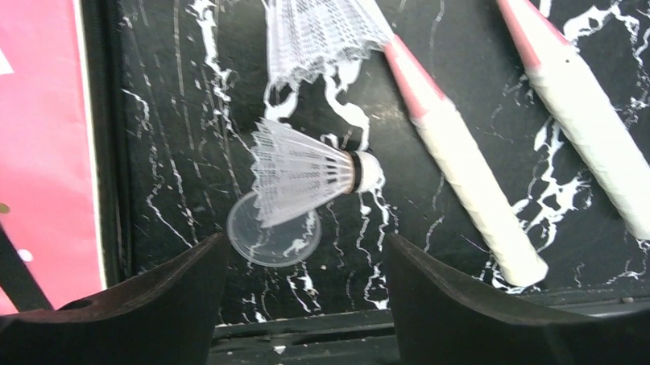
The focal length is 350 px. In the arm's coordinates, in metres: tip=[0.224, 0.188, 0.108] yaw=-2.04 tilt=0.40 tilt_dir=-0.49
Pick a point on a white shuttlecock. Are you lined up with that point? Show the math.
White shuttlecock: pixel (305, 172)
Where the gripper would land: (305, 185)
Gap right in the picture ≈ 0.000 m
Gap up in the picture ≈ 0.007 m
Picture right, in the arm's axes = (cos(yaw), sin(yaw)) = (cos(-2.04), sin(-2.04)) = (-0.452, -0.892)
Picture up, in the arm's axes = (-sin(yaw), cos(yaw)) = (0.892, -0.452)
Move = gap right × picture right + gap up × picture up = 0.000 × (-0.452, -0.892) + 0.007 × (0.892, -0.452) = (0.006, -0.003) m
Goal = tip + move = (0.224, 0.188) + (0.006, -0.003) = (0.230, 0.185) m
Distance to move = √(0.006² + (-0.003)²) = 0.007 m
Lined up (within 0.02 m)? 0.007 < 0.02, so yes
